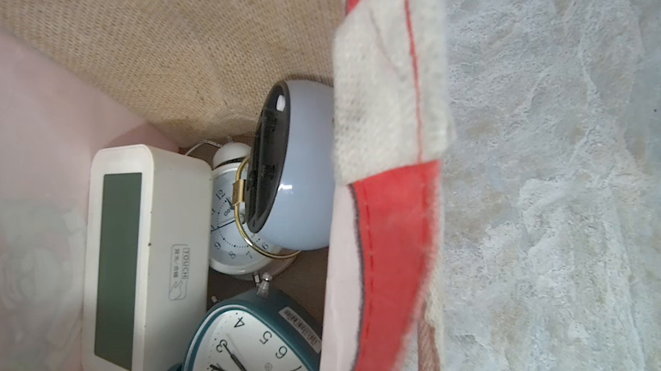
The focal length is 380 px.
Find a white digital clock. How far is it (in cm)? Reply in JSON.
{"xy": [134, 268], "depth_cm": 23.4}
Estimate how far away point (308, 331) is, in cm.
21.7
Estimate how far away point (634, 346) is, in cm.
30.1
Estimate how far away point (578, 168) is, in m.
0.321
